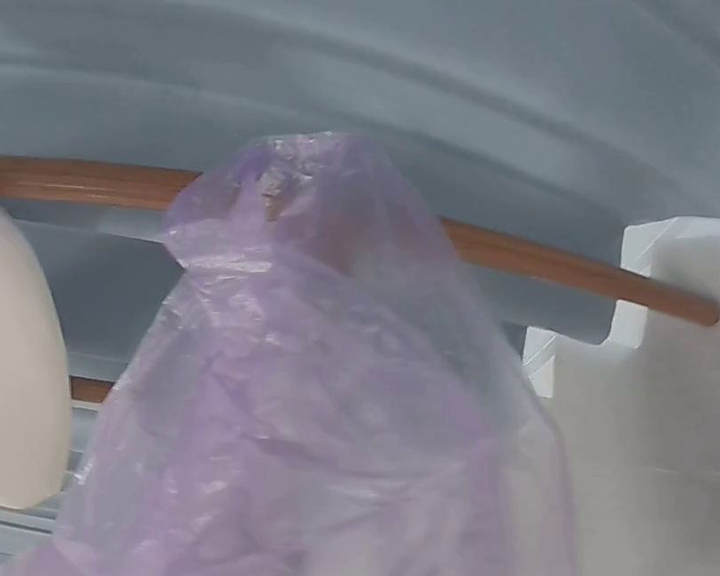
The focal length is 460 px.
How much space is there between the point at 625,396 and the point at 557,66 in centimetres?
36.8

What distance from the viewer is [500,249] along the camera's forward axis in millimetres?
311

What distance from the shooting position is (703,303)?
0.385 m

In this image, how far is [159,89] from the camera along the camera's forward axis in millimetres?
354

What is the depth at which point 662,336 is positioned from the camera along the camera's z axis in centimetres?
45.7

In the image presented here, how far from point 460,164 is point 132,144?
27.5 centimetres

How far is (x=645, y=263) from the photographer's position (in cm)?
48.9

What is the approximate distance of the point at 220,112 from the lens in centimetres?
36.7

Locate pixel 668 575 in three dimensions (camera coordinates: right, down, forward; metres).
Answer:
(0.313, 0.265, 0.352)

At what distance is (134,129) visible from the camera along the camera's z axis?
35.5 centimetres

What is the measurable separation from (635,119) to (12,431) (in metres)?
0.627

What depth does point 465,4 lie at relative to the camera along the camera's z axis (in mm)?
269

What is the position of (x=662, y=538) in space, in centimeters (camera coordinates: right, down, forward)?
(31.3, 23.6, 37.6)

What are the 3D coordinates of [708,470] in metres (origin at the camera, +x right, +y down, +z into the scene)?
(0.334, 0.155, 0.357)

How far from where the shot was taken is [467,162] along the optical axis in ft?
1.334

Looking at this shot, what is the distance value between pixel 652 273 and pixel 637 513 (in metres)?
0.267

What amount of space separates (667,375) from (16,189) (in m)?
0.582

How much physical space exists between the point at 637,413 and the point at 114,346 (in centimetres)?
59.3
